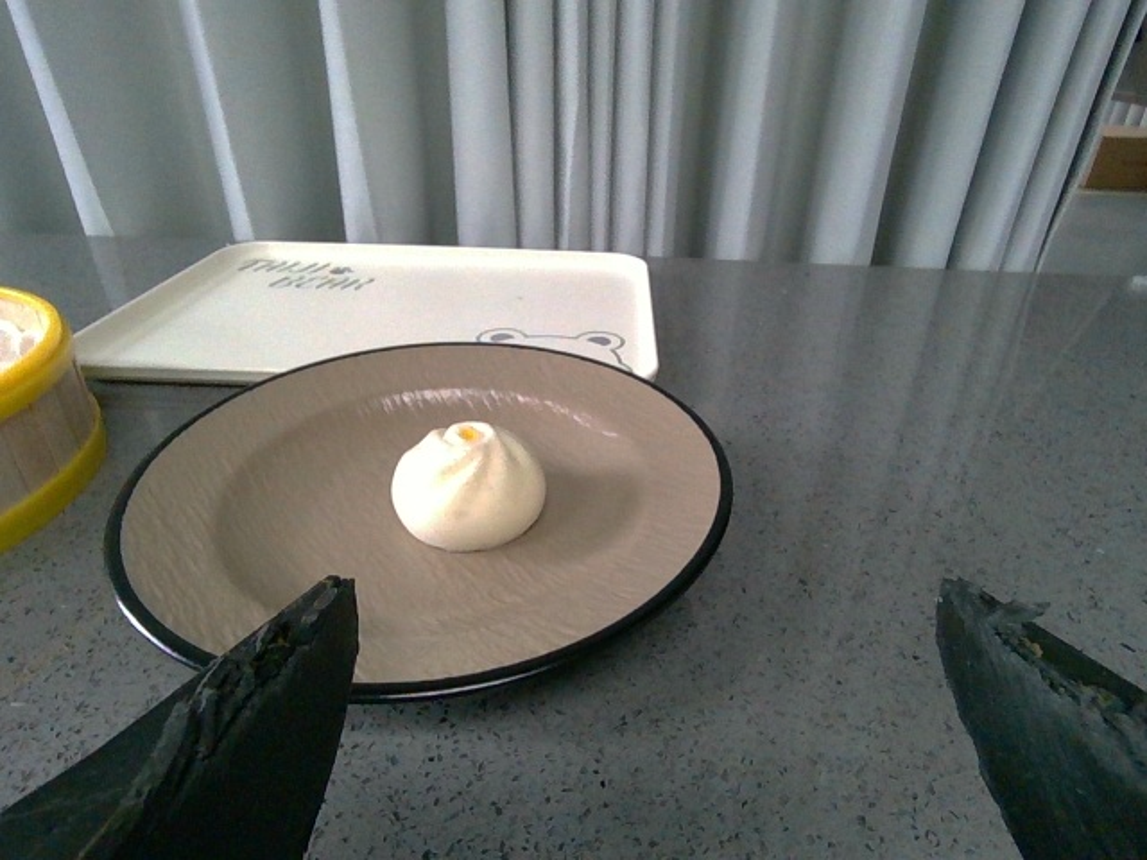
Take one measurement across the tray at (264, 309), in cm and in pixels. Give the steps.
True size ≈ 38.6 cm
Edges: (109, 313), (651, 309)
Size in the image = √((651 - 109)² + (313 - 309)²) = 542 px
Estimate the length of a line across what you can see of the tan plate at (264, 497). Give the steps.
True size ≈ 20.7 cm
Edges: (108, 545), (730, 497)
Size in the image = √((730 - 108)² + (545 - 497)²) = 624 px
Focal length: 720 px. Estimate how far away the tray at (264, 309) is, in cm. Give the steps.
Depth = focal length × true size / size in the image = 720 × 38.6 / 542 = 51.3 cm
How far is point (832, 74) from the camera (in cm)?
63.1
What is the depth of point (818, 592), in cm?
28.5
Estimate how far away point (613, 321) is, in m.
0.532
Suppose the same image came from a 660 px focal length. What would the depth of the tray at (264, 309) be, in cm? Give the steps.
Depth = focal length × true size / size in the image = 660 × 38.6 / 542 = 47.0 cm
